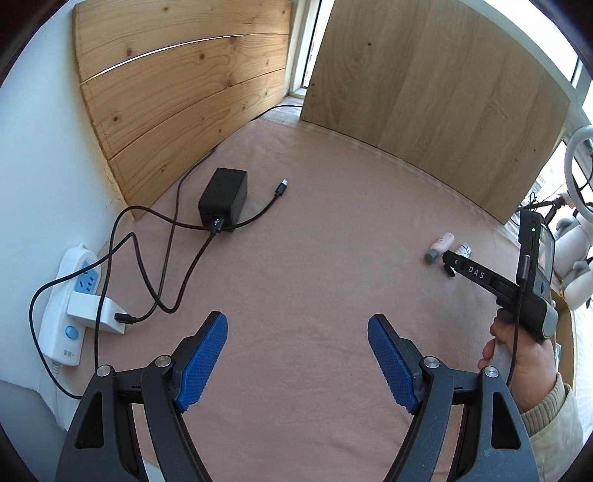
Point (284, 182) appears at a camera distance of 29.6 cm.
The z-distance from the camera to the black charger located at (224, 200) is 22.0 cm.
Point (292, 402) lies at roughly 16.8 cm from the camera.
